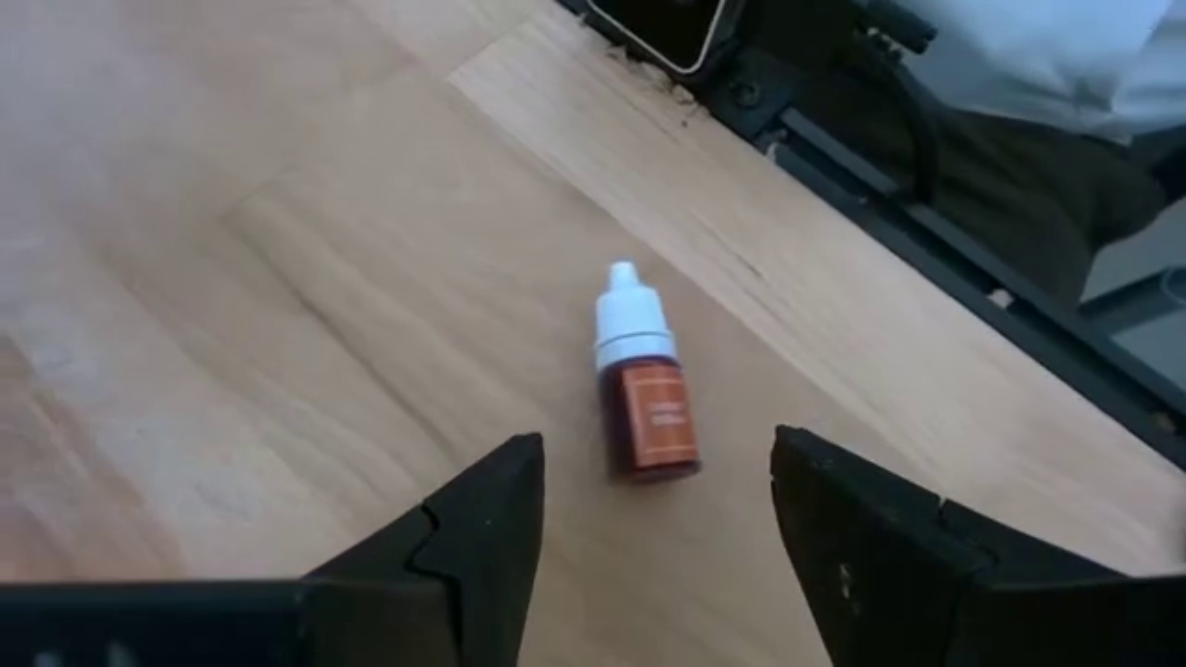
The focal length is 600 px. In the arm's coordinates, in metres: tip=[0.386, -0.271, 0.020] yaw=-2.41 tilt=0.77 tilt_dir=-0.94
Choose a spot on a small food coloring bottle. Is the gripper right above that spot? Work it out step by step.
Small food coloring bottle: at (645, 393)
Spot straight below the gripper: (647, 452)
Gap right in the image ≈ 0.000 m
Gap up in the image ≈ 0.012 m
Image right, in the arm's axes = (cos(yaw), sin(yaw)) = (cos(-2.41), sin(-2.41)) = (-0.744, -0.668)
Image up, in the arm's axes = (-sin(yaw), cos(yaw)) = (0.668, -0.744)
Move = gap right * image right + gap up * image up = 0.000 * (-0.744, -0.668) + 0.012 * (0.668, -0.744) = (0.008, -0.009) m
Goal = tip + move = (0.386, -0.271) + (0.008, -0.009) = (0.394, -0.280) m
Distance to move = sqrt(0.008^2 + (-0.009)^2) = 0.012 m
Lined up (within 0.02 m)? 0.012 < 0.02, so yes
